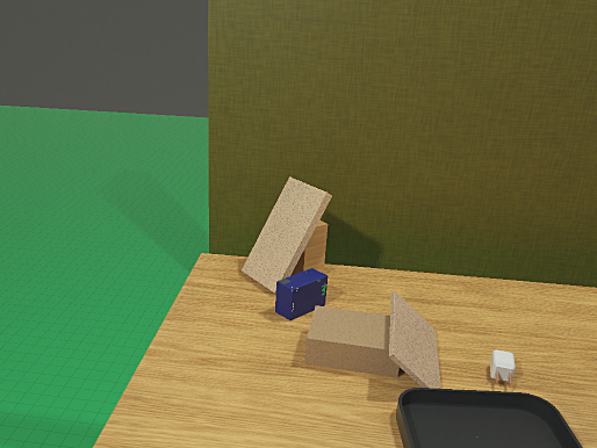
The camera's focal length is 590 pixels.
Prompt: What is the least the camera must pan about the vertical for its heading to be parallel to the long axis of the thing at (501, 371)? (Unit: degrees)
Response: 13 deg

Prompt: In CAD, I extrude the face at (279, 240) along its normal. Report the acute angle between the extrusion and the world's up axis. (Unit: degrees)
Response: 58 deg

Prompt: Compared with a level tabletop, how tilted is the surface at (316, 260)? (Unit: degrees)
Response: 90 deg

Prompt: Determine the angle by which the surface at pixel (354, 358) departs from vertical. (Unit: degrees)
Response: 0 deg

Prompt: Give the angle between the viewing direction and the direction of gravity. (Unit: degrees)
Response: 69 deg

